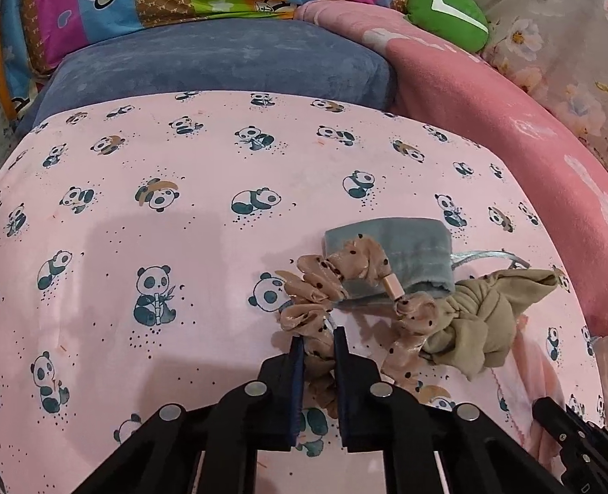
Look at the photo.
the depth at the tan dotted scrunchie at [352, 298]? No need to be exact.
It's roughly 5 in from the lens.
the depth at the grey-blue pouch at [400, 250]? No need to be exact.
It's roughly 5 in from the lens.
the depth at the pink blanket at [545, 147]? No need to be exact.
It's roughly 12 in from the lens.
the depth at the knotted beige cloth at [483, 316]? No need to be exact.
It's roughly 5 in from the lens.
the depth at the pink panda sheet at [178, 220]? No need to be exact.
It's roughly 6 in from the lens.
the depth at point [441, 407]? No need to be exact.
It's roughly 5 in from the lens.
